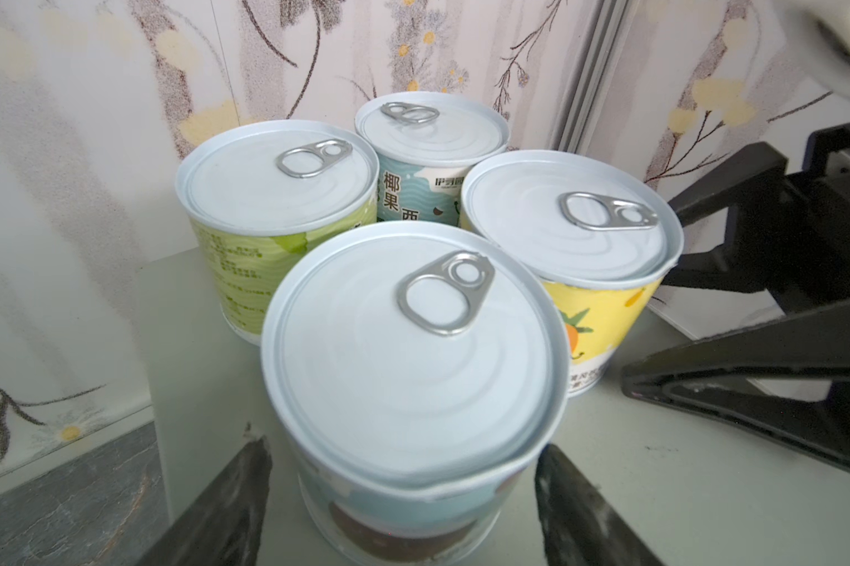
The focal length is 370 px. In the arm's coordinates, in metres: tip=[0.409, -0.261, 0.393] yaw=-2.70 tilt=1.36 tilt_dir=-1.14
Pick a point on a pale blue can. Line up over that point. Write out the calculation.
Pale blue can: pixel (411, 377)
Spot straight below the gripper: (398, 460)
Gap right in the image ≈ 0.002 m
Gap up in the image ≈ 0.009 m
Image right, in the arm's axes = (cos(yaw), sin(yaw)) = (cos(-2.70), sin(-2.70)) = (-0.904, -0.427)
Image up, in the arm's axes = (-sin(yaw), cos(yaw)) = (0.427, -0.904)
Move = gap right × image right + gap up × image up = 0.002 × (-0.904, -0.427) + 0.009 × (0.427, -0.904) = (0.002, -0.009) m
Goal = tip + move = (0.409, -0.261) + (0.002, -0.009) = (0.411, -0.270) m
Distance to move = √(0.002² + (-0.009)²) = 0.009 m
Lined up before the move (within 0.02 m)? 0.009 < 0.02, so yes
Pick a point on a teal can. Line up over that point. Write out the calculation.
Teal can: pixel (428, 146)
Spot straight below the gripper: (398, 460)
Gap right in the image ≈ 0.013 m
Gap up in the image ≈ 0.113 m
Image right, in the arm's axes = (cos(yaw), sin(yaw)) = (cos(-2.70), sin(-2.70)) = (-0.904, -0.427)
Image up, in the arm's axes = (-sin(yaw), cos(yaw)) = (0.427, -0.904)
Move = gap right × image right + gap up × image up = 0.013 × (-0.904, -0.427) + 0.113 × (0.427, -0.904) = (0.036, -0.108) m
Goal = tip + move = (0.409, -0.261) + (0.036, -0.108) = (0.445, -0.369) m
Distance to move = √(0.036² + (-0.108)²) = 0.114 m
Lined up before the move (within 0.02 m)? 0.114 ≥ 0.02, so no
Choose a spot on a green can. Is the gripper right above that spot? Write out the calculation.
Green can: pixel (278, 204)
Spot straight below the gripper: (398, 460)
Gap right in the image ≈ -0.044 m
Gap up in the image ≈ 0.069 m
Image right, in the arm's axes = (cos(yaw), sin(yaw)) = (cos(-2.70), sin(-2.70)) = (-0.904, -0.427)
Image up, in the arm's axes = (-sin(yaw), cos(yaw)) = (0.427, -0.904)
Move = gap right × image right + gap up × image up = -0.044 × (-0.904, -0.427) + 0.069 × (0.427, -0.904) = (0.069, -0.044) m
Goal = tip + move = (0.409, -0.261) + (0.069, -0.044) = (0.478, -0.305) m
Distance to move = √(0.069² + (-0.044)²) = 0.082 m
Lined up (within 0.02 m)? 0.082 ≥ 0.02, so no
